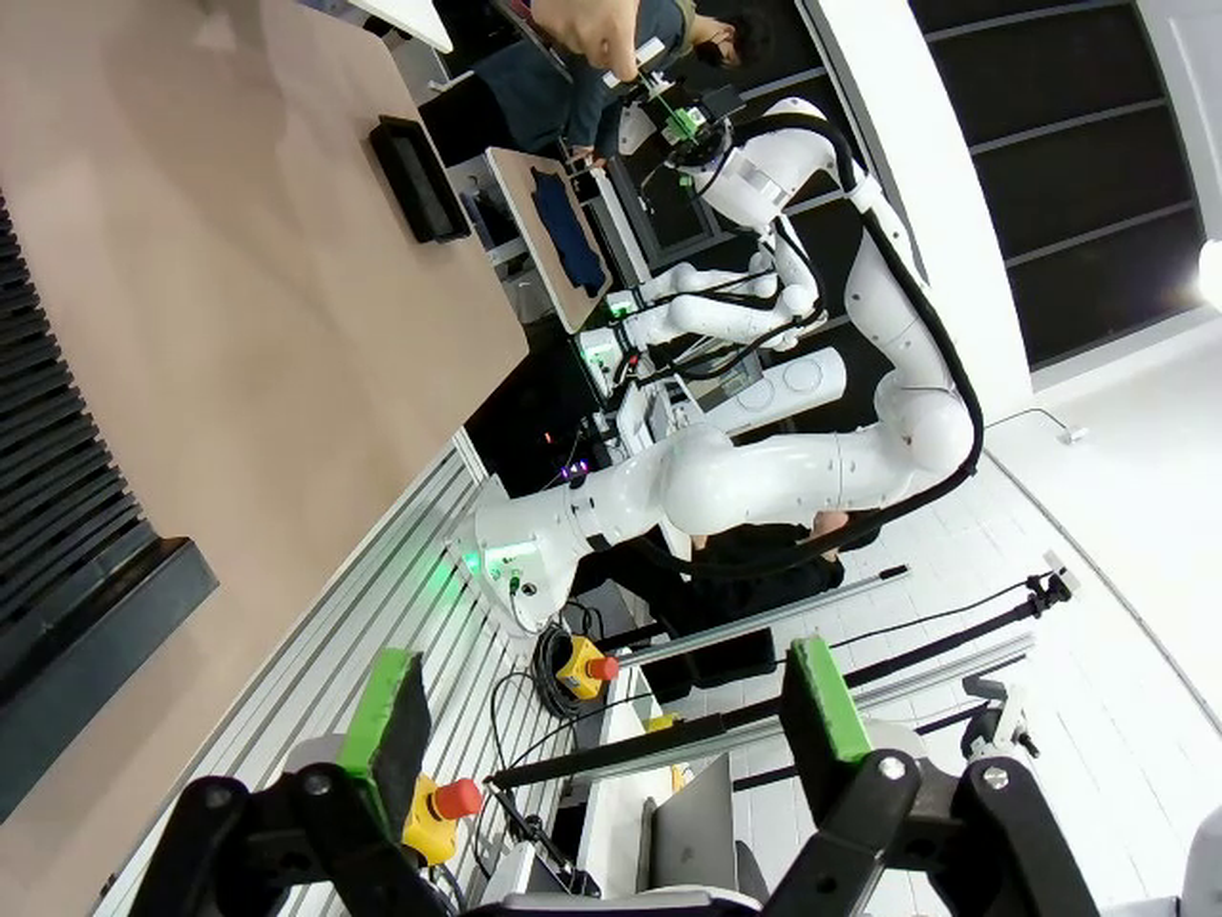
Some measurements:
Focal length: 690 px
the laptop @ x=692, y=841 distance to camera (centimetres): 96.0
